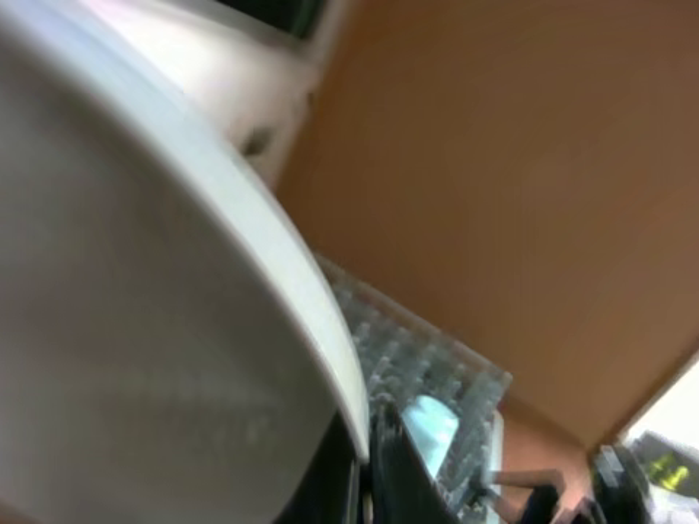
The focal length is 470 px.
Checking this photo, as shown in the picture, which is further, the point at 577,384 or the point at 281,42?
the point at 577,384

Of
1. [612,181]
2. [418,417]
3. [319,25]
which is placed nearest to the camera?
[418,417]

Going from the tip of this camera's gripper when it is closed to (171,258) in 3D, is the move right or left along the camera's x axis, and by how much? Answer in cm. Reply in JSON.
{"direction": "left", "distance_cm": 4.4}

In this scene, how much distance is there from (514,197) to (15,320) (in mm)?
783

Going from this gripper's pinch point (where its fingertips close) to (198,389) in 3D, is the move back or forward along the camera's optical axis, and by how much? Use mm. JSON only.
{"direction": "forward", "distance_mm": 35}

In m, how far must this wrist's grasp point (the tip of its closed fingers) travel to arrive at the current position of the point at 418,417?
0.463

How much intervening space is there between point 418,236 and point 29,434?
77.6cm

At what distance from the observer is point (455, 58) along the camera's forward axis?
0.792 m

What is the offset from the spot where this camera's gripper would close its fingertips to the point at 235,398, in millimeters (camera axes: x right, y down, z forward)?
(-34, 2, 32)

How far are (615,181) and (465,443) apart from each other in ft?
1.572

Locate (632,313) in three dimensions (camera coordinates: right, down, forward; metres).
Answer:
(0.491, 0.090, 0.793)

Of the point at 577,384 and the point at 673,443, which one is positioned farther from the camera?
the point at 673,443

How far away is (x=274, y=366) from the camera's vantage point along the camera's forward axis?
116 millimetres

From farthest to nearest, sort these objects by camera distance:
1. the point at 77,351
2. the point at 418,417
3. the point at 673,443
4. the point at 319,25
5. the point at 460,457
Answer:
the point at 673,443 → the point at 319,25 → the point at 460,457 → the point at 418,417 → the point at 77,351

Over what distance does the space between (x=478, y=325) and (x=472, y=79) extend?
0.442m

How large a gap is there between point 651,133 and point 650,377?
42.5cm

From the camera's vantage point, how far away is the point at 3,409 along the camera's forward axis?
5.88 inches

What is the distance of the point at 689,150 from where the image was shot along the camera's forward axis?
699mm

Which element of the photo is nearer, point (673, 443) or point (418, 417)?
point (418, 417)

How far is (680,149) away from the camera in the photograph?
702mm

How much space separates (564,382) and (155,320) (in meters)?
0.897

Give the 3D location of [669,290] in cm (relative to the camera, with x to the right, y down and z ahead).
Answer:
(53.6, 4.8, 76.3)

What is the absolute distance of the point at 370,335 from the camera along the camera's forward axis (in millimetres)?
726

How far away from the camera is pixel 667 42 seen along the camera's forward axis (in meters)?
0.672

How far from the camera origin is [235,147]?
79.5cm

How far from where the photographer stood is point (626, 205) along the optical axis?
2.461 ft

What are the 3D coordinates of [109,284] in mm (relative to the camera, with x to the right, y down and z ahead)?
(-59, 6, 120)
